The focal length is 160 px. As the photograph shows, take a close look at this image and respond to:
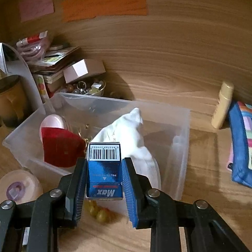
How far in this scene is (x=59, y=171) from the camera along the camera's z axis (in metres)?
0.16

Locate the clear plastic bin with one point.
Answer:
[179, 148]

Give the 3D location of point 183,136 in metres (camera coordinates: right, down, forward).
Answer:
(0.081, 0.015, 0.216)

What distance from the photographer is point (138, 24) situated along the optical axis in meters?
0.28

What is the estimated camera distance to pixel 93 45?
34.9cm

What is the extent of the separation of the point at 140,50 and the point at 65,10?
216mm

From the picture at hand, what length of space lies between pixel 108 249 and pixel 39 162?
0.463 feet

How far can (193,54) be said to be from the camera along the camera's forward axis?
0.28 metres

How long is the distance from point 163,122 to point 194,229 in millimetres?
217

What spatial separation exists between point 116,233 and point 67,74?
0.33 m

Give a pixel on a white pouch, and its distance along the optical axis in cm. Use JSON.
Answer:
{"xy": [126, 132], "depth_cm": 21.0}

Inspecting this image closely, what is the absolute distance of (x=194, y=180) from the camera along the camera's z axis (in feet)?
0.75

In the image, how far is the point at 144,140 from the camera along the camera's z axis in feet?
0.98

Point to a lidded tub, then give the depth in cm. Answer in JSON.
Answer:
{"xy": [18, 188], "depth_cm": 15.3}

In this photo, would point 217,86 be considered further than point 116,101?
Yes

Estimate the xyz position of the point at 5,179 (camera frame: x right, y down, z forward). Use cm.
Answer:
(-15.3, 7.2, 15.7)

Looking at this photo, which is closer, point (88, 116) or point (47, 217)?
point (47, 217)

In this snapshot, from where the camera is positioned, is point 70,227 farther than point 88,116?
No

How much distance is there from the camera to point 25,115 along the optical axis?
34.9 cm

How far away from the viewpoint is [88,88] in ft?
1.14
